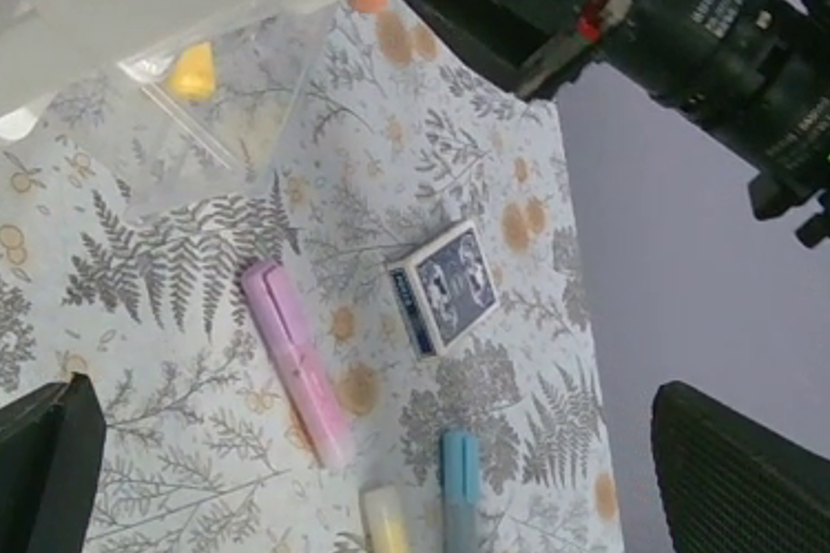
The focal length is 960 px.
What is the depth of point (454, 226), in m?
0.63
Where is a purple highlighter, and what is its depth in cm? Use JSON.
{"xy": [277, 315], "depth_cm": 48.3}
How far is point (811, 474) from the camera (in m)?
0.10
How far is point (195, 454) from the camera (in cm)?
44.2
